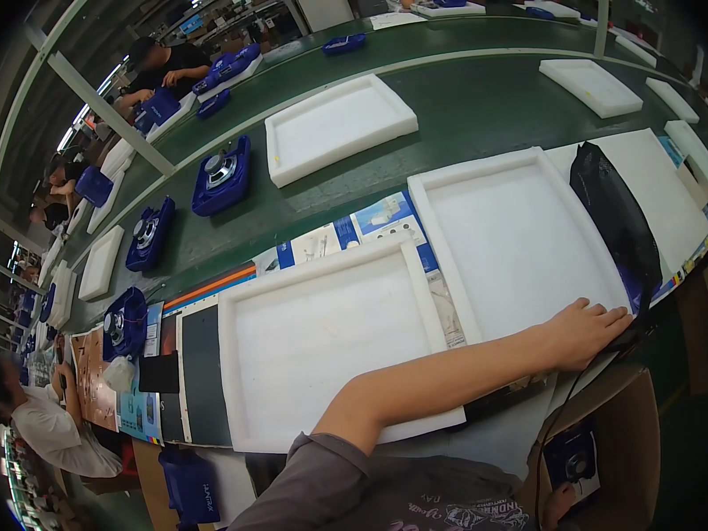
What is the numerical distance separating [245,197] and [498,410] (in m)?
0.79

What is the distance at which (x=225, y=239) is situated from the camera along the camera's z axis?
0.58 metres

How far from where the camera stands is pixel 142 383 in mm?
481

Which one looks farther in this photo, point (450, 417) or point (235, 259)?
point (235, 259)

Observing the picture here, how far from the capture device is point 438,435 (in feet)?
1.65

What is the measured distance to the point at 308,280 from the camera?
0.43 m

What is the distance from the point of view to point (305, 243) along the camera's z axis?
502 millimetres

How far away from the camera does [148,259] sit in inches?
25.56

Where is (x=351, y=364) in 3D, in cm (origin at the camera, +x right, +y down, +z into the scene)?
(-0.4, 14.2, 37.0)

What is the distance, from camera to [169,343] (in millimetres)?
502

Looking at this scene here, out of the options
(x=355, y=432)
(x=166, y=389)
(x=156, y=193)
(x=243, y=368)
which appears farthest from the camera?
(x=156, y=193)

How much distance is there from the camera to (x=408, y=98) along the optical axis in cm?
62.7

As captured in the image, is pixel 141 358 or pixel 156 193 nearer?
pixel 141 358

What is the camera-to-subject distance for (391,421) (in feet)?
0.91

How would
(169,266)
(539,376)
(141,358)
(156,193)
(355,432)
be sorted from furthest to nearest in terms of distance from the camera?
(156,193), (169,266), (141,358), (539,376), (355,432)

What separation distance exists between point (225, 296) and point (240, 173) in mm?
353

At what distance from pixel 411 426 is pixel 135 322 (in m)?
0.71

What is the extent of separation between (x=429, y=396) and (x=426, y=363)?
0.122ft

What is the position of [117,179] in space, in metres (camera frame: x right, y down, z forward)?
(-1.509, -0.564, 1.165)

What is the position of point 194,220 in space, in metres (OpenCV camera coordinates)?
(-0.451, -0.129, 0.665)

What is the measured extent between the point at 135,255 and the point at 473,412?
3.413ft

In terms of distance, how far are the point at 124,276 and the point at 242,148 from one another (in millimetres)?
644

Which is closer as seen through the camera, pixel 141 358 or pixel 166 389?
pixel 166 389
